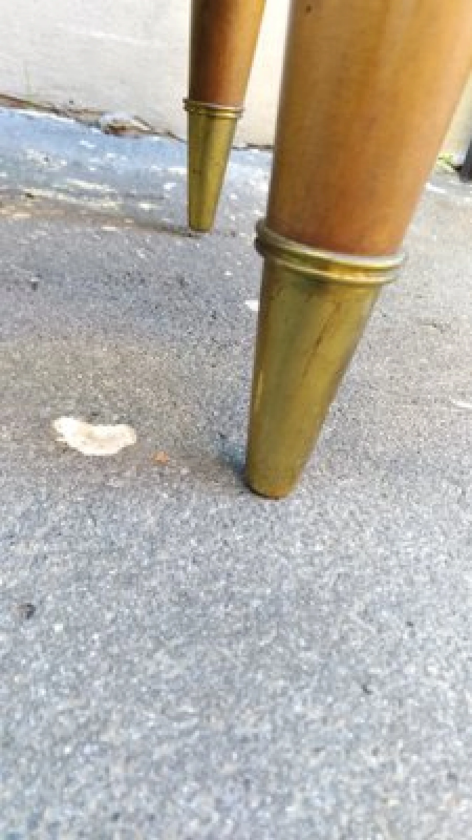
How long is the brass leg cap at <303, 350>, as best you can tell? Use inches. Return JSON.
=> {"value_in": 2.7}
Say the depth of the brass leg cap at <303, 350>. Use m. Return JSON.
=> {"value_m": 0.327}
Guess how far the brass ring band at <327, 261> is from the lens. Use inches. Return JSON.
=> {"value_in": 12.3}
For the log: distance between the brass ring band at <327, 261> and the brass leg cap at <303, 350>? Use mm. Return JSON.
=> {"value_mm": 28}
